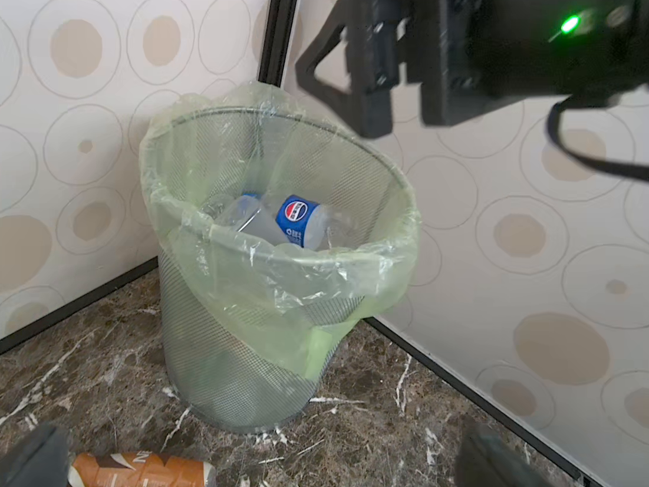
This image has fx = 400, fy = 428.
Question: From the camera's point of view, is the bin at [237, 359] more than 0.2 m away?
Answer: yes

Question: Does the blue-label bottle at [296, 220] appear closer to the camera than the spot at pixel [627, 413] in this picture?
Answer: yes

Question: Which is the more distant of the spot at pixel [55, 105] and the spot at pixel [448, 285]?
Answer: the spot at pixel [448, 285]

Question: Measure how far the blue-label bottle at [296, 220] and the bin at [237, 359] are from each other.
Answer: 0.160 m

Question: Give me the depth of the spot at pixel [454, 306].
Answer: 0.659 m

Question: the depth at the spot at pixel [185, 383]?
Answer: 0.454 m

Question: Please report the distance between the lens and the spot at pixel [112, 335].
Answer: 0.507 m

